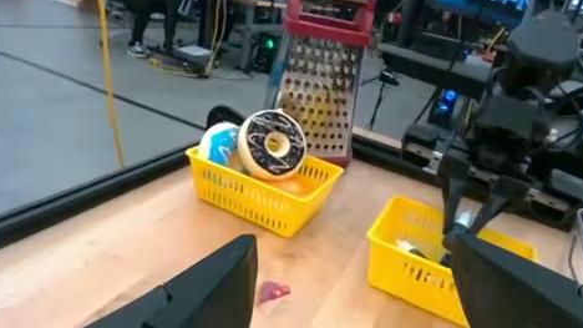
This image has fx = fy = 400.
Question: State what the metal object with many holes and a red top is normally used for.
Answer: It is a grater, normally used for shredding foods such as cheese or vegetables.

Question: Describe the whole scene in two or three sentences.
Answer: Two yellow plastic baskets sit on a light wooden surface, one holding toy doughnuts and the other with a black robot gripper reaching into it. A metal grater with a red top stands behind the baskets, and a small reddish item lies on the surface nearer the camera. The background shows a grey floor with cables and equipment.

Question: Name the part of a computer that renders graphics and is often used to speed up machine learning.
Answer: The GPU (graphics processing unit)

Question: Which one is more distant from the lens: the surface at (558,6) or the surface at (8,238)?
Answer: The surface at (558,6).

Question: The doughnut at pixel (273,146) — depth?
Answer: 46.9 cm.

